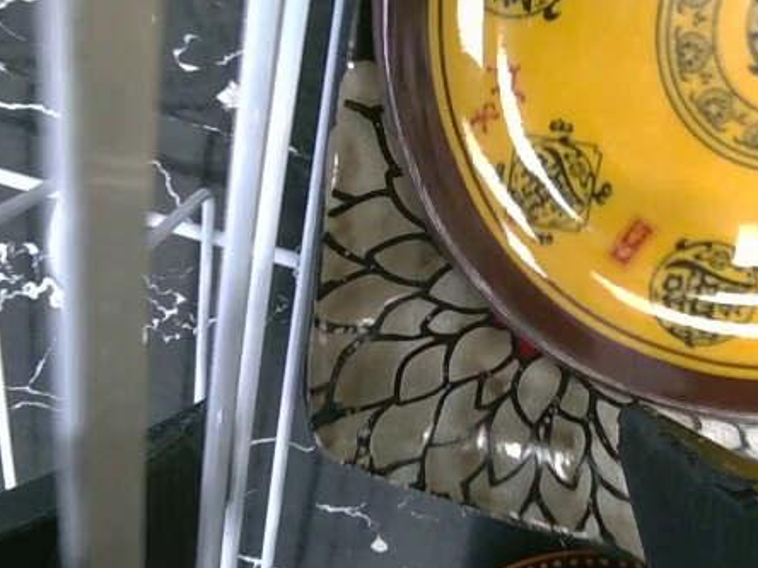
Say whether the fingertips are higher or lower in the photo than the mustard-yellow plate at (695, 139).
In the photo, the fingertips appear lower than the mustard-yellow plate at (695, 139).
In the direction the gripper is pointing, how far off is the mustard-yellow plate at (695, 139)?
Close to 32mm.
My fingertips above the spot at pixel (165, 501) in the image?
Yes.
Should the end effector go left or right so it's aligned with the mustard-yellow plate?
Right, judging by the image.
